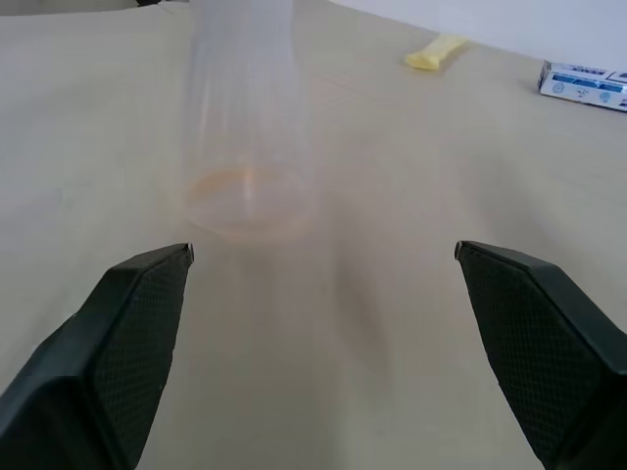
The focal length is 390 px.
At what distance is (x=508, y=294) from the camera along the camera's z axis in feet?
0.26

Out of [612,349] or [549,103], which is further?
[549,103]

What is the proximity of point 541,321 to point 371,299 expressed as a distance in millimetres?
130

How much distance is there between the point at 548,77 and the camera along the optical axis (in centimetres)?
50.0

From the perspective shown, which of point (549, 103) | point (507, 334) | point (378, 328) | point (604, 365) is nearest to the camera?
point (604, 365)

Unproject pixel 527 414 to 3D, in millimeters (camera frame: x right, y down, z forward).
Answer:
(41, 34, 71)

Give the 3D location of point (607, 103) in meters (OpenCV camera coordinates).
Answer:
(0.382, -0.165, 0.487)

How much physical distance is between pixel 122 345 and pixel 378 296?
150mm

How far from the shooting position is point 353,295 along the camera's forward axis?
0.20m

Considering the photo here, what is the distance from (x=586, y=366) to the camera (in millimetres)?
58

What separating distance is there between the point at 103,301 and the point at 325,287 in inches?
5.62

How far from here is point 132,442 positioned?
65 millimetres

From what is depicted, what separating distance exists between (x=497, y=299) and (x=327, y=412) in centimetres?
9.2

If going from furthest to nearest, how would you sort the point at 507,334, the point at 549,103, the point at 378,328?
the point at 549,103
the point at 378,328
the point at 507,334

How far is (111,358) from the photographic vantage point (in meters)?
0.06

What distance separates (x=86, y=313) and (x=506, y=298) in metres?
0.08

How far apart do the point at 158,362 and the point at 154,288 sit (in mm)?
14

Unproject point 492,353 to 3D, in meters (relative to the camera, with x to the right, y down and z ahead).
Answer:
(0.040, 0.026, 0.084)

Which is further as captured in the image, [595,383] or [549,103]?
[549,103]

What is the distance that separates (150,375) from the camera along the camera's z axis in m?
0.07

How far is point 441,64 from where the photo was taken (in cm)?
57.0

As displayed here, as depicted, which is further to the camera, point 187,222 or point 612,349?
point 187,222

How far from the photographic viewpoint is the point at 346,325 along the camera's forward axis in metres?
0.18
